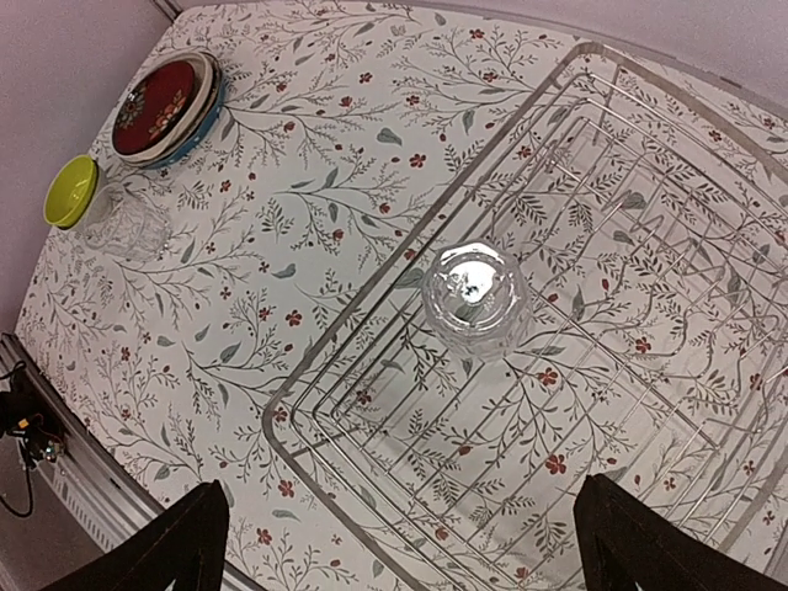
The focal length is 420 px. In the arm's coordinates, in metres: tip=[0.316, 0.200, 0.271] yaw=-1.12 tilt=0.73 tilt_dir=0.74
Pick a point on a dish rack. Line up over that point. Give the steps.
Dish rack: at (644, 381)
Where the gripper would land: (476, 429)
Offset right in the picture ~ 0.149 m
Offset up in the picture ~ 0.029 m
Picture right, in the arm's axes = (cos(yaw), sin(yaw)) = (cos(-1.12), sin(-1.12)) = (0.436, -0.900)
Picture up, in the arm's axes = (-sin(yaw), cos(yaw)) = (0.900, 0.436)
Move = offset right * picture right + offset up * picture up = 0.149 * (0.436, -0.900) + 0.029 * (0.900, 0.436) = (0.091, -0.121) m
Goal = tip + move = (0.316, 0.200) + (0.091, -0.121) = (0.407, 0.079) m
Distance to move = sqrt(0.091**2 + (-0.121)**2) = 0.151 m
Lined up already (within 0.02 m)? 0.151 >= 0.02, so no
